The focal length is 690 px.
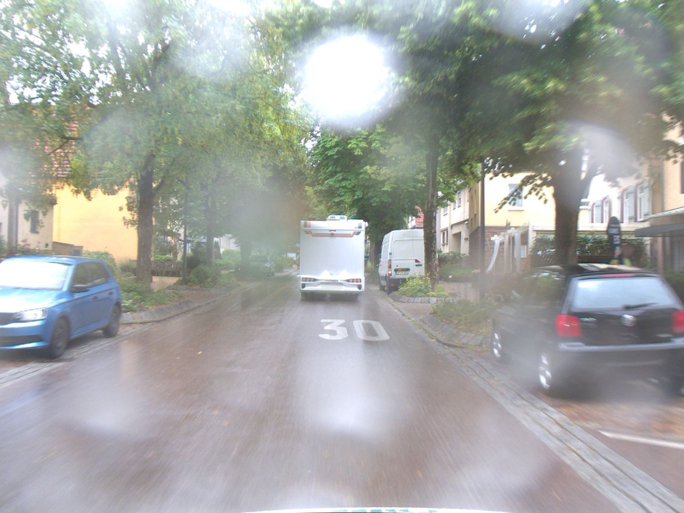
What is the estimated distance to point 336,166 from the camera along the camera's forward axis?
3718cm

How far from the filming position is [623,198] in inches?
1055

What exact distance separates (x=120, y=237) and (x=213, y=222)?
1292 centimetres

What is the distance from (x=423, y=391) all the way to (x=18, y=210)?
24035mm

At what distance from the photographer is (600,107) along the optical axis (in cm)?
944

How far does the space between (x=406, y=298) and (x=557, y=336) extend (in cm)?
1566

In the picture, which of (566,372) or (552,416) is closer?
(552,416)

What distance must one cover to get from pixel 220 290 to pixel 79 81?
11.6 metres

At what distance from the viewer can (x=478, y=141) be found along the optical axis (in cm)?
1097

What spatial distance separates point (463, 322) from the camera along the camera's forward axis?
45.0 feet

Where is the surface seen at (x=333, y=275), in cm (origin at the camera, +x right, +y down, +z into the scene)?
(-29, 61, 2299)

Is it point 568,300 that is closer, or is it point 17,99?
point 568,300

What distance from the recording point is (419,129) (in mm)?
13342

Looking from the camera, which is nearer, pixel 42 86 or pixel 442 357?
pixel 442 357

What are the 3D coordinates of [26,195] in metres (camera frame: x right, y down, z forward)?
(-10.80, -2.01, 23.75)

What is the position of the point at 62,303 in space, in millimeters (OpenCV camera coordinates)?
(-4387, 700, 10896)

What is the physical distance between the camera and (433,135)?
12576 millimetres

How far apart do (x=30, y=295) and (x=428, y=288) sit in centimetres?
1515

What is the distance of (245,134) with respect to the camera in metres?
19.8

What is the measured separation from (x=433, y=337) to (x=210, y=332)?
434cm

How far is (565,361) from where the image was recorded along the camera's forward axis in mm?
7449

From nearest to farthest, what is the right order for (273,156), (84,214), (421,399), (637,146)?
1. (421,399)
2. (637,146)
3. (273,156)
4. (84,214)

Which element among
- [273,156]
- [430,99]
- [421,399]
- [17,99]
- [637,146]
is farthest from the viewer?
[273,156]
